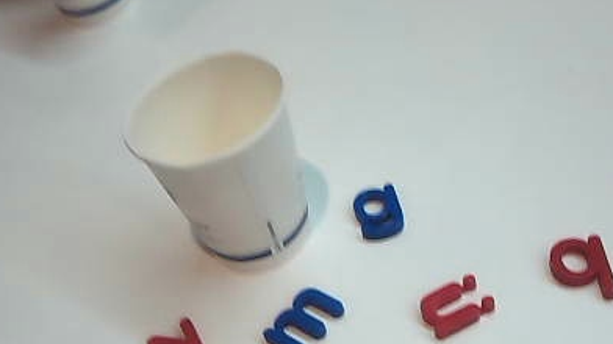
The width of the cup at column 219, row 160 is 6cm.
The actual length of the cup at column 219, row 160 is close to 9cm.
